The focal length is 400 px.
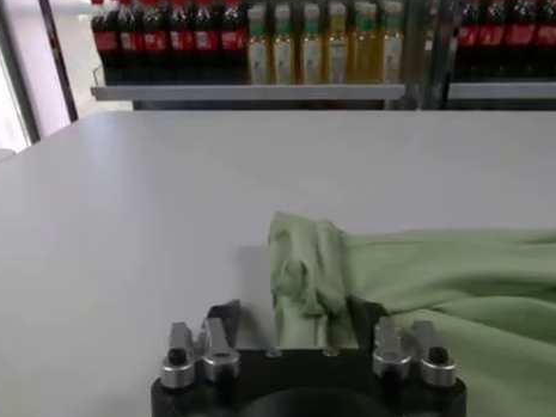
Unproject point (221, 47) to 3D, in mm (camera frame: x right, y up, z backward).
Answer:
(-154, 438, -1079)

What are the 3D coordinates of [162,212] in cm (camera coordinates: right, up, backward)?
(-10.8, -0.3, -36.6)

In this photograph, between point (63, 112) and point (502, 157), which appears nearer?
point (502, 157)

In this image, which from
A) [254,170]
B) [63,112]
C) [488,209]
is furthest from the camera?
[63,112]

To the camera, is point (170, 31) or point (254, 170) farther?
point (170, 31)

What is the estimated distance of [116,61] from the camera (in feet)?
3.647

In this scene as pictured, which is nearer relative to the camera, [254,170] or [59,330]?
[59,330]

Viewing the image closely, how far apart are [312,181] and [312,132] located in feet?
0.486

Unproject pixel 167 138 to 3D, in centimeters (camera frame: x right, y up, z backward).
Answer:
(-14.9, 9.5, -53.3)

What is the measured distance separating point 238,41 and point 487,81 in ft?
2.236

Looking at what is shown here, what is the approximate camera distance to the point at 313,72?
1.093 m

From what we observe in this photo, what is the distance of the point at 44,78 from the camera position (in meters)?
1.778

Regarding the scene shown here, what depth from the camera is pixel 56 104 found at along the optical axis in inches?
72.53

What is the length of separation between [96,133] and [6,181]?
15.6cm

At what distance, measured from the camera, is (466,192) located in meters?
0.389

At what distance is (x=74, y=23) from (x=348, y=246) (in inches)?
69.01

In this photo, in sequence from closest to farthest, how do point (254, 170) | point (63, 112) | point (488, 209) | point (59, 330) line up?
point (59, 330) < point (488, 209) < point (254, 170) < point (63, 112)

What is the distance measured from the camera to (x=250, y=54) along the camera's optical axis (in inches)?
42.41

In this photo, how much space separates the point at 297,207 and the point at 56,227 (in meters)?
0.216

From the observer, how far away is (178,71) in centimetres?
111.6

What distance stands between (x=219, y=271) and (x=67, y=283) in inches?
4.28

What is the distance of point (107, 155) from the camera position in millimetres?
481

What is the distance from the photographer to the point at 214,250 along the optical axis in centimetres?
31.2
